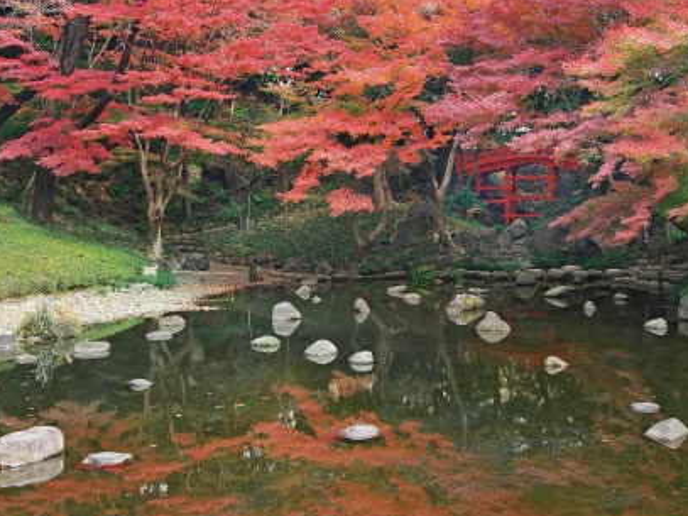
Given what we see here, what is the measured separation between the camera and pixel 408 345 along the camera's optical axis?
1080 cm

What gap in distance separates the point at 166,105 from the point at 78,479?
1451 cm

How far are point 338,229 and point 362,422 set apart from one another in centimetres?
1336

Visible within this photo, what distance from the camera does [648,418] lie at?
686cm

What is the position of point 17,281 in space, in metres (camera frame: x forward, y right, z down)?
(12.53, -5.06, 0.38)

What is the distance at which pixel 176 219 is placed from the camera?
2286cm

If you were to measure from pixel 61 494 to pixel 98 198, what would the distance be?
18199 mm

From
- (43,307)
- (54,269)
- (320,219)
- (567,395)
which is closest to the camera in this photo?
(567,395)

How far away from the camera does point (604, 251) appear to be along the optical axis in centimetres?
1709

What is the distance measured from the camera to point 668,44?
888cm

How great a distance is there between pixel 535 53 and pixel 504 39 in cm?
108

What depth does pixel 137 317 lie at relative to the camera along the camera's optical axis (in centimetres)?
1249

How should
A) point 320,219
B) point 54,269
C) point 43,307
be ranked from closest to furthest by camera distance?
point 43,307 < point 54,269 < point 320,219

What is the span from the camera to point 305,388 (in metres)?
8.29

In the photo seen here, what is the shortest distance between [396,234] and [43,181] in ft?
26.9

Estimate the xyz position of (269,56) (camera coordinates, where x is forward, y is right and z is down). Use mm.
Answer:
(16872, -1568, -4290)

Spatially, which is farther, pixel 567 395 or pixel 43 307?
pixel 43 307

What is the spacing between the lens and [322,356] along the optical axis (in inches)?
388

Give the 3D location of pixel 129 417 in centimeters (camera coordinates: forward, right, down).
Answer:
(723, -195, 145)

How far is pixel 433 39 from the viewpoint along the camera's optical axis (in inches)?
621

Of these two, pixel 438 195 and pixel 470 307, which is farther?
pixel 438 195

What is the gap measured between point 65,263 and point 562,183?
45.2 ft

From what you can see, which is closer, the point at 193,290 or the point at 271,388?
the point at 271,388
